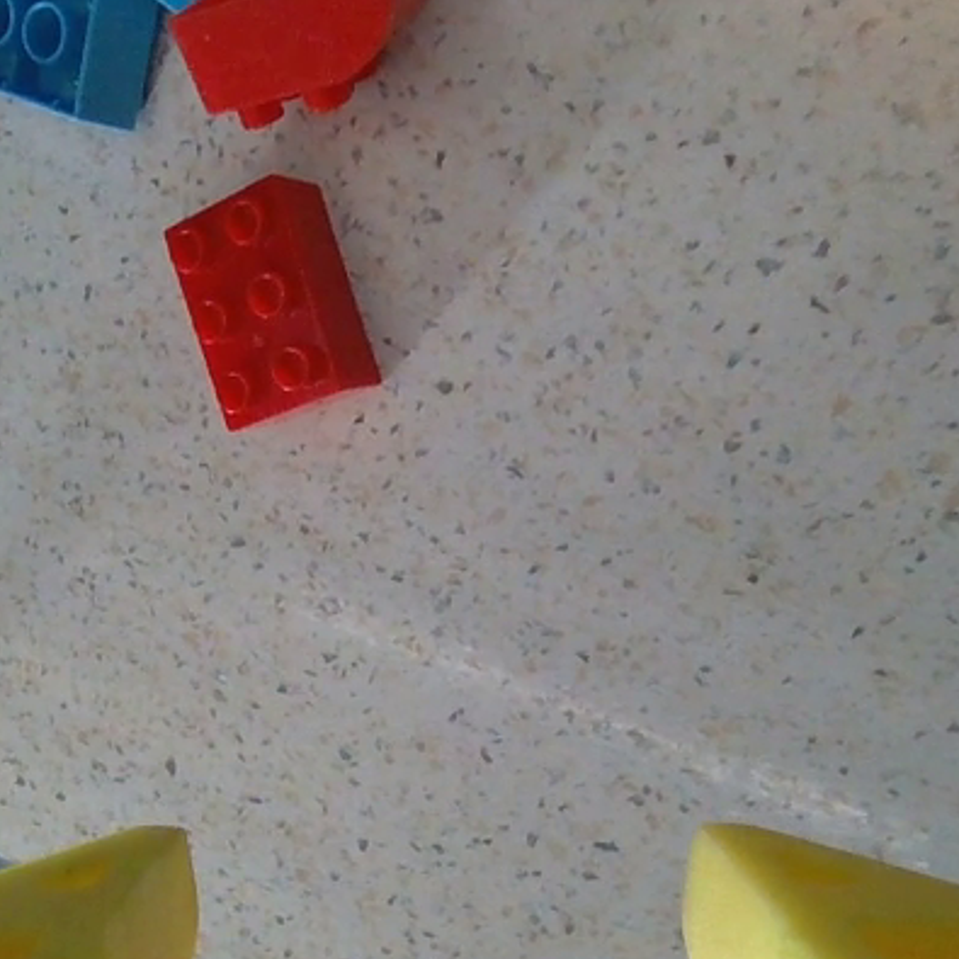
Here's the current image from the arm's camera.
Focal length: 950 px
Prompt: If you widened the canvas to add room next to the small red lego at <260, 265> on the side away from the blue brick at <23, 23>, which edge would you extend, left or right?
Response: Right

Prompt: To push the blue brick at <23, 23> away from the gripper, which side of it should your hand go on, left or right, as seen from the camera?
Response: Right

